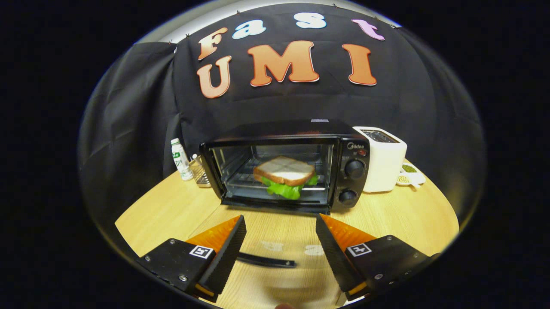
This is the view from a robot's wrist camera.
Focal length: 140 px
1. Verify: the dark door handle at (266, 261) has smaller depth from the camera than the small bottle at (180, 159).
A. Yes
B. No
A
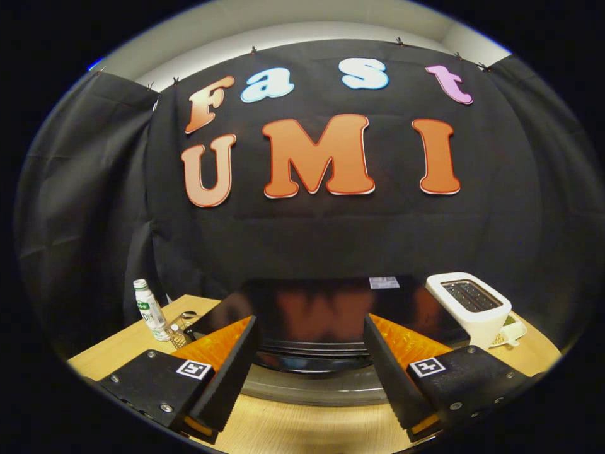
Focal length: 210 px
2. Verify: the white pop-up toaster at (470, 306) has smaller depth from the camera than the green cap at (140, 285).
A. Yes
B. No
A
